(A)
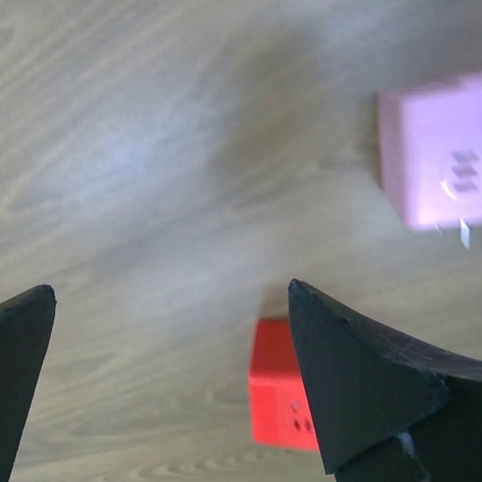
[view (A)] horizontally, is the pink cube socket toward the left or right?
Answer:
Right
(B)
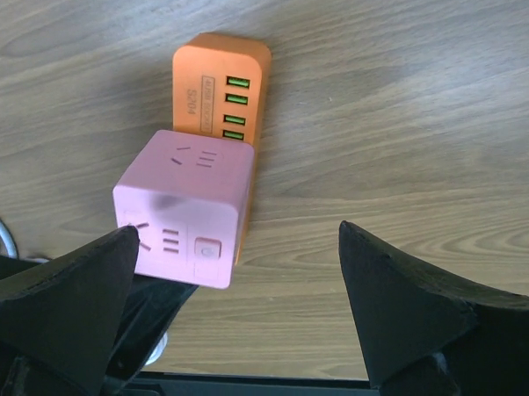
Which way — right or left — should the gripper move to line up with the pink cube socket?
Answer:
Left
